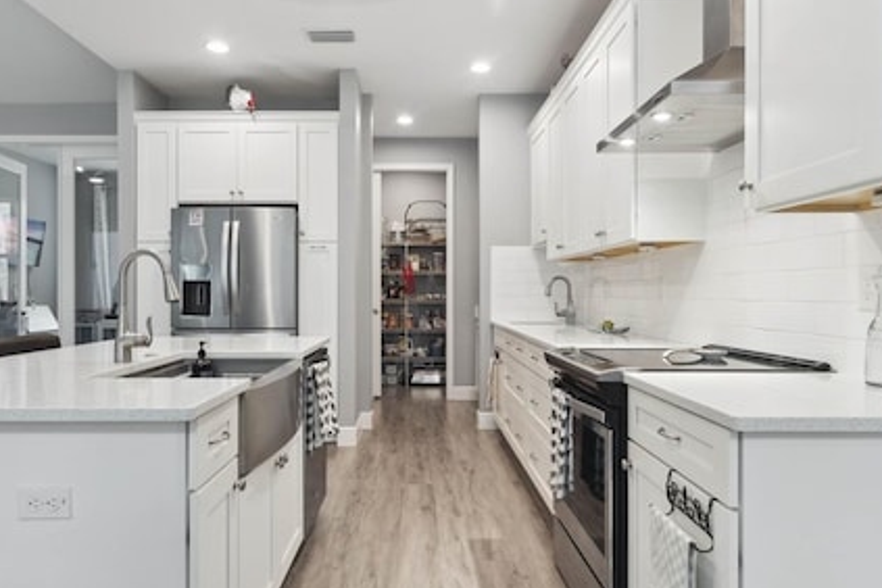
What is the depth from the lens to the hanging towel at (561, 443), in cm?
230.1
